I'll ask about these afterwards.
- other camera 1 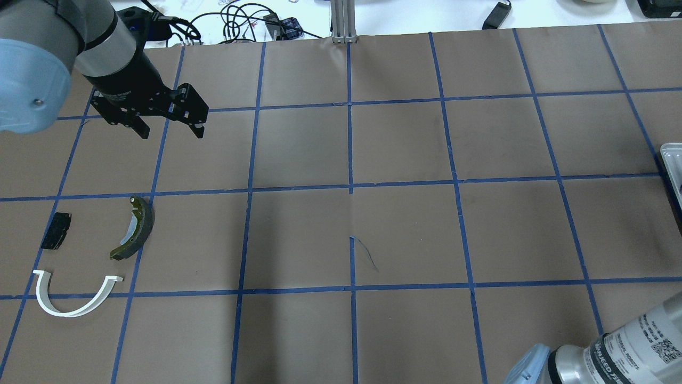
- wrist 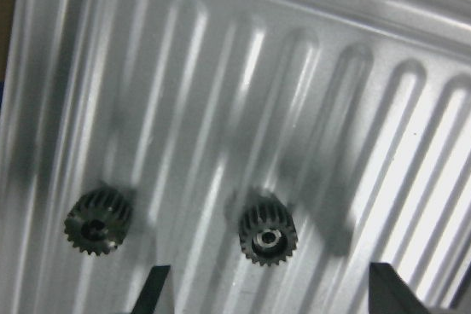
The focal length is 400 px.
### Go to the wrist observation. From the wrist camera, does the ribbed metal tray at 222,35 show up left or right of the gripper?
left

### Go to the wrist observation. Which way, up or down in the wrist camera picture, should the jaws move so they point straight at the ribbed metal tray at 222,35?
up

